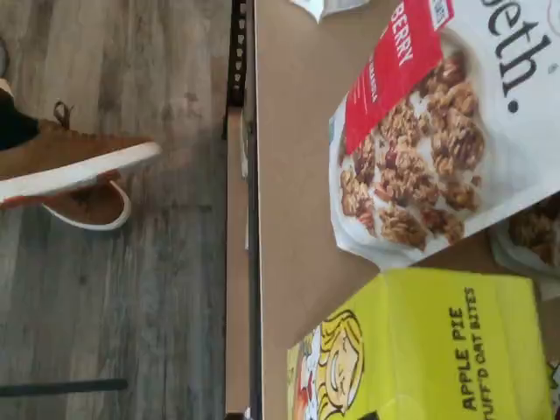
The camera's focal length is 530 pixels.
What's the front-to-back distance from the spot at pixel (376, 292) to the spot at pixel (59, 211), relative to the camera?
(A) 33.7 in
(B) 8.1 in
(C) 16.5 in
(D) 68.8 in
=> A
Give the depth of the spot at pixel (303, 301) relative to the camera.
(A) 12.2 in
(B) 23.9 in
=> A
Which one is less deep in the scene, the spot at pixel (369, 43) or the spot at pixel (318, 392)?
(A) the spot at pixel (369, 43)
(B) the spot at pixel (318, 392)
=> B
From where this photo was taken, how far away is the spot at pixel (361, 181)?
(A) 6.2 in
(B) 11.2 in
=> B
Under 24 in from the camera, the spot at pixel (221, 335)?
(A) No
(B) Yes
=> A
